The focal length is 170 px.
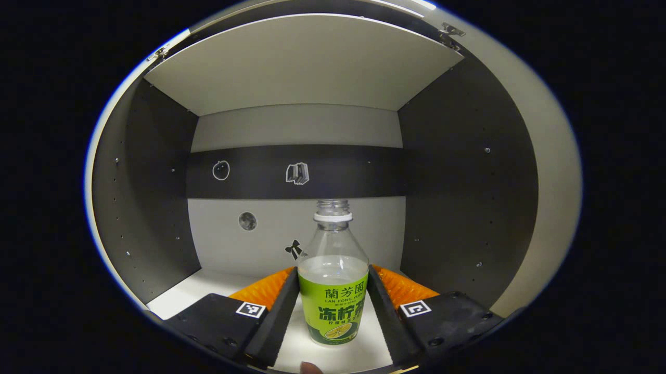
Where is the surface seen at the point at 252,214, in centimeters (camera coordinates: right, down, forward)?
(-15.8, 5.8, 30.0)

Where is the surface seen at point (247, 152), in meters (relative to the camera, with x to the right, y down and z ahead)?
(-0.169, -0.082, 0.297)

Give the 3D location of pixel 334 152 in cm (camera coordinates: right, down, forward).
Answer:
(0.6, -8.2, 32.2)

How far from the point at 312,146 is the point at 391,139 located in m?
0.172

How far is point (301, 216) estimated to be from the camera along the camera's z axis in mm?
314

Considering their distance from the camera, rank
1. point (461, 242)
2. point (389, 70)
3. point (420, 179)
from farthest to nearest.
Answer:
point (420, 179), point (389, 70), point (461, 242)

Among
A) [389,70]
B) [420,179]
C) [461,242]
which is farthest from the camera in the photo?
[420,179]

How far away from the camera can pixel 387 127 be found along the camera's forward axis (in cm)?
33.7

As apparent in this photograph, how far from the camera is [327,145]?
12.60 inches

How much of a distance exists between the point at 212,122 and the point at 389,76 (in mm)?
386

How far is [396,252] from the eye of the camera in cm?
33.3

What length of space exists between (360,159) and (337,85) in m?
0.175

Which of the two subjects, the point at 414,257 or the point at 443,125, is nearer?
the point at 443,125

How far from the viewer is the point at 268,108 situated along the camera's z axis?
12.04 inches

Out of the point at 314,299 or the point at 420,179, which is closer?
the point at 314,299

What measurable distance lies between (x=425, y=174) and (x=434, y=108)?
136 mm

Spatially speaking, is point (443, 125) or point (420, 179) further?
point (420, 179)

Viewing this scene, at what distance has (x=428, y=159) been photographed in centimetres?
25.3

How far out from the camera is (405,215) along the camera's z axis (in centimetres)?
33.5

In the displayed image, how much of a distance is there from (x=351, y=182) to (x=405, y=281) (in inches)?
9.61

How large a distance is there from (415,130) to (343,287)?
32.0 cm

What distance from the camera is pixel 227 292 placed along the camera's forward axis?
0.227m

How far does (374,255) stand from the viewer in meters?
0.331
